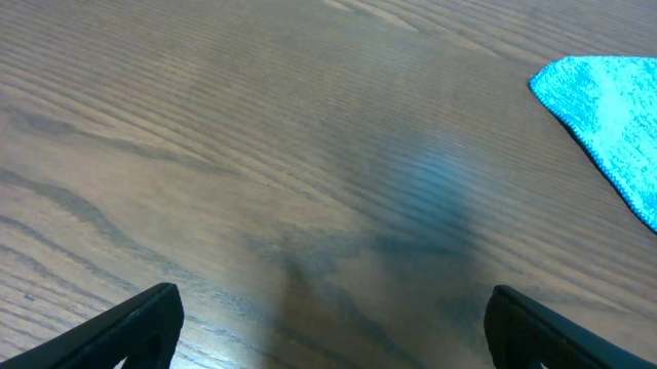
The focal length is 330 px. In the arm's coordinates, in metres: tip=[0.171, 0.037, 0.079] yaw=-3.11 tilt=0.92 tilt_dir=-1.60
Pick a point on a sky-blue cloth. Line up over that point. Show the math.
Sky-blue cloth: at (596, 90)
Going straight down, the gripper lands at: (315, 324)
Offset right in the picture: about 0.223 m
Offset up in the picture: about 0.177 m
Picture right, in the arm's axes = (cos(yaw), sin(yaw)) = (cos(-3.11), sin(-3.11)) = (-1.000, -0.032)
Picture up, in the arm's axes = (-sin(yaw), cos(yaw)) = (0.032, -1.000)
Move = offset right * picture right + offset up * picture up = 0.223 * (-1.000, -0.032) + 0.177 * (0.032, -1.000) = (-0.217, -0.184) m
Goal = tip + move = (0.171, 0.037) + (-0.217, -0.184) = (-0.046, -0.147) m
Distance to move = sqrt((-0.217)^2 + (-0.184)^2) = 0.285 m
Already lined up (within 0.02 m)? 0.285 >= 0.02, so no
